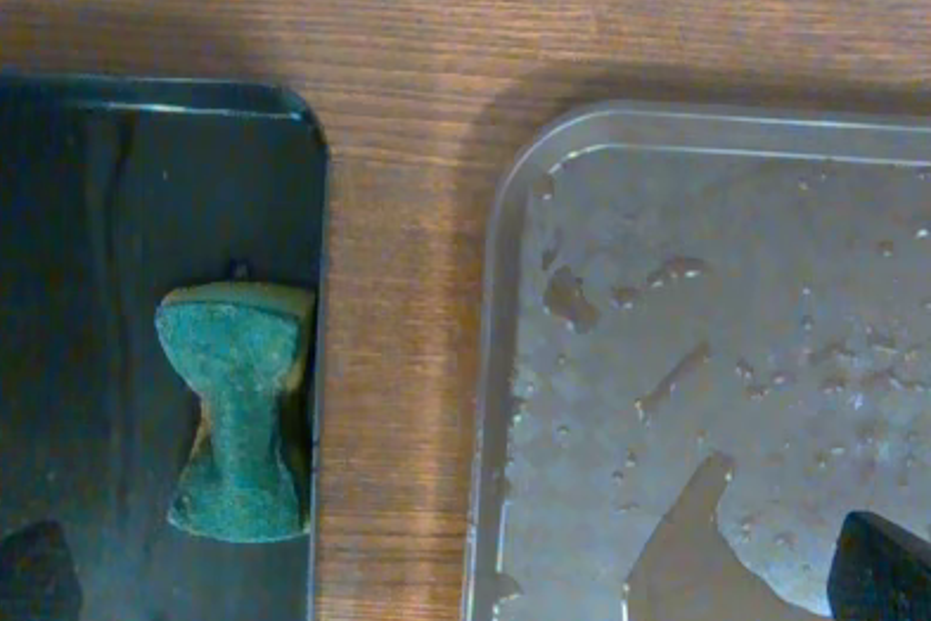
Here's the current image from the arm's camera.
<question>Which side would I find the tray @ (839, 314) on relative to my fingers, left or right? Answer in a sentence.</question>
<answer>With respect to the fingers, the tray @ (839, 314) is located on the right.</answer>
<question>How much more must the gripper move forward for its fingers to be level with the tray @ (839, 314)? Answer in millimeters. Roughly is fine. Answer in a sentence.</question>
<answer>The along-axis distance from the fingertips to the tray @ (839, 314) works out to 186 mm.</answer>
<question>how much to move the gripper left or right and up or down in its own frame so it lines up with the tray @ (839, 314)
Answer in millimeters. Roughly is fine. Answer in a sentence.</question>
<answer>The in-plane displacement from the gripper axis to the tray @ (839, 314) amounts to 145 mm to the right and 64 mm down.</answer>
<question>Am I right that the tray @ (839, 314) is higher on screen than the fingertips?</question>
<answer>Yes.</answer>
